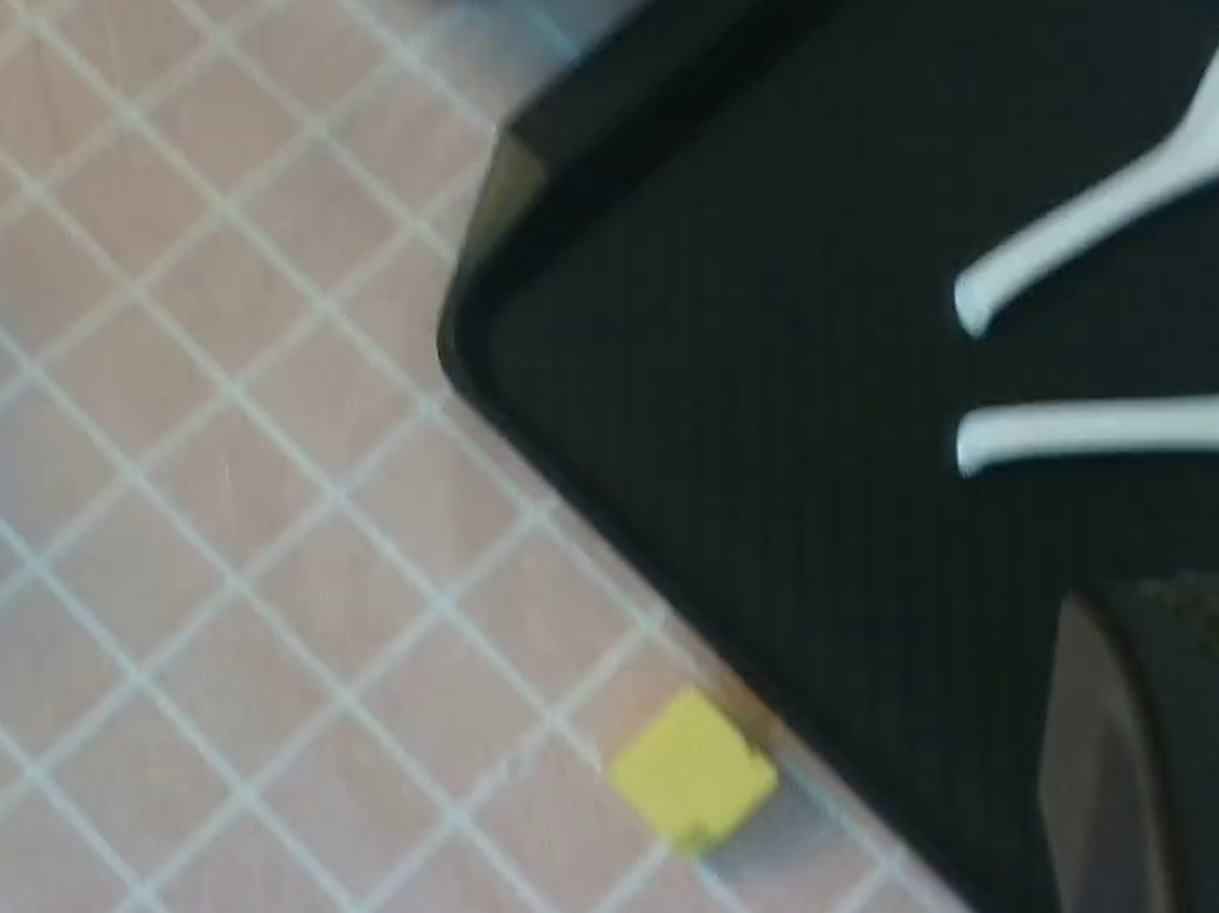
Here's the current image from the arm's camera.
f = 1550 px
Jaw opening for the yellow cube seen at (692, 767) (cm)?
3.6 centimetres.
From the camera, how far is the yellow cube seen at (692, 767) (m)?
0.422 metres.
